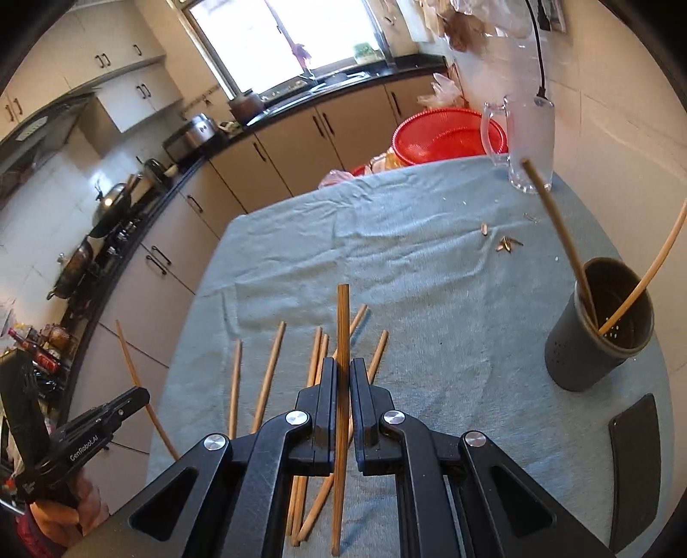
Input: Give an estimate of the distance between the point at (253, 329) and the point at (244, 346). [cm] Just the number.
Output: 2.8
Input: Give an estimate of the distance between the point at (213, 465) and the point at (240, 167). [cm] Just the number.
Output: 164.7
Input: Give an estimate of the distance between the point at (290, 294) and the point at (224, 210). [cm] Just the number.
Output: 135.4
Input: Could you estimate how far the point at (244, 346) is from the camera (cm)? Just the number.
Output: 33.8
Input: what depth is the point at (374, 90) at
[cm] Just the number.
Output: 98.7
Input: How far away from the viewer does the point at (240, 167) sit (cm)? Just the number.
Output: 136.8
